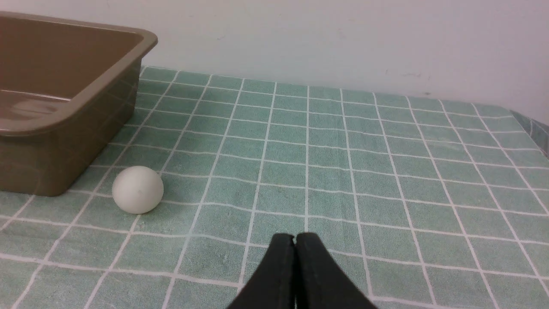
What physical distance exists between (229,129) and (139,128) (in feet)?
0.335

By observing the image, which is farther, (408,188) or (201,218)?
(408,188)

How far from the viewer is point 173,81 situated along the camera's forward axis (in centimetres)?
55.8

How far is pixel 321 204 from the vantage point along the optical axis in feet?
1.207

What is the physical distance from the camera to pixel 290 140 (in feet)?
1.492

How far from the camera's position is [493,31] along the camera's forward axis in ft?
1.718

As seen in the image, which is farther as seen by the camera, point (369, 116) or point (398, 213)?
point (369, 116)

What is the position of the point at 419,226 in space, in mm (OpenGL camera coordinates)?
(124, -59, -352)

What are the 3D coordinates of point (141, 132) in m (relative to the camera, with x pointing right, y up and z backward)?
(-0.160, 0.033, -0.442)

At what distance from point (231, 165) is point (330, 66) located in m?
0.255

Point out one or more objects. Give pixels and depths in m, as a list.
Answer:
- single ball (138, 190): 0.321 m
- bin (64, 116): 0.285 m

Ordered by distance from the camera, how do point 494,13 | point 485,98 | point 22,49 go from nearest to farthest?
1. point 22,49
2. point 494,13
3. point 485,98

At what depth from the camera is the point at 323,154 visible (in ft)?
1.437

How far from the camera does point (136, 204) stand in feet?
1.059

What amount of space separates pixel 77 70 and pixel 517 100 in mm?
599

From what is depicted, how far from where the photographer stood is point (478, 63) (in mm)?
550

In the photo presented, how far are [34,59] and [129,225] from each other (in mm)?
271

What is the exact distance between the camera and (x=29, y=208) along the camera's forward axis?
33.2 centimetres
